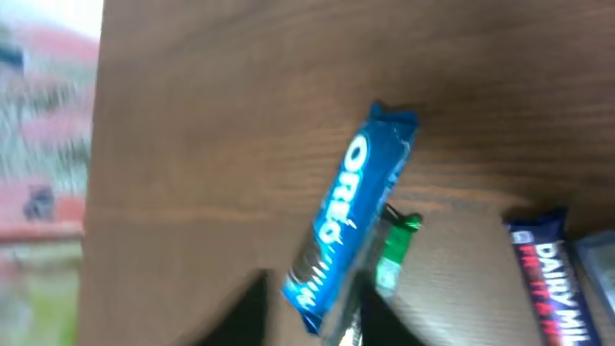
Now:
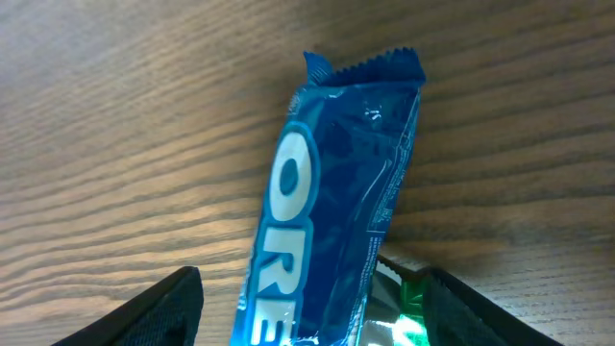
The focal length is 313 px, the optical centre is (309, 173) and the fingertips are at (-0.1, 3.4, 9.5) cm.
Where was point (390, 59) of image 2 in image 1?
[405, 113]
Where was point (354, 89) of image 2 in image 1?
[390, 124]
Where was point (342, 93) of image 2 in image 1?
[384, 124]
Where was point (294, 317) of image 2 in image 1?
[346, 210]
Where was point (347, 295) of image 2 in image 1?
[370, 207]
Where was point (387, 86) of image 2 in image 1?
[403, 126]
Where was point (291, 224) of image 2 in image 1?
[353, 172]
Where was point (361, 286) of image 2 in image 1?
[377, 208]
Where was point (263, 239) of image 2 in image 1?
[339, 175]
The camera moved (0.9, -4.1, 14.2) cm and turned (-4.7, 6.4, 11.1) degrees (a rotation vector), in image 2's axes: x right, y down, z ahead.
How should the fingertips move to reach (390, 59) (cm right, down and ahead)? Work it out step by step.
Same point in image 1: (405, 113)
Lens distortion: small
Without the rotation = (405, 113) rotated by (4.7, -6.4, -11.1) degrees = (354, 74)
Shift in x = 354 − 390 = -36 px
Pixels from centre = 354 − 309 = 45 px
Depth = (focal length × move right − pixels from centre × move ahead) / shift = (313 × 0.9 − 45 × 14.2) / (-36) = (281.7 − 639) / (-36) = -357.3 / (-36) = 9.9 cm
Right of the camera = (x − centre x) × depth / focal length = (390 − 309) × 9.9 / 313 = 2.6 cm
Down from the camera = (y − centre y) × depth / focal length = (59 − 173) × 9.9 / 313 = -3.6 cm
From the fingertips = (right, down, depth) − fingertips = (2.6, -3.6, 9.9) − (-0.1, 3.4, 9.5) = (2.7, -7.0, 0.4) cm
Between the fingers? no
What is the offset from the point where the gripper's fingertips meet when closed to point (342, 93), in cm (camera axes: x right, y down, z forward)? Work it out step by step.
Same point in image 1: (384, 124)
Lens distortion: small
Without the rotation = (384, 124) rotated by (4.7, -6.4, -11.1) degrees = (336, 88)
Shift in x = 336 − 342 = -6 px, too small to triangulate
Estimated depth ≈ 9.7 cm
Right of the camera = (x − centre x) × depth / focal length = (342 − 309) × 9.7 / 313 = 1.0 cm
Down from the camera = (y − centre y) × depth / focal length = (93 − 173) × 9.7 / 313 = -2.5 cm
From the fingertips = (right, down, depth) − fingertips = (1.0, -2.5, 9.7) − (-0.1, 3.4, 9.5) = (1.1, -5.9, 0.2) cm
Between the fingers? no
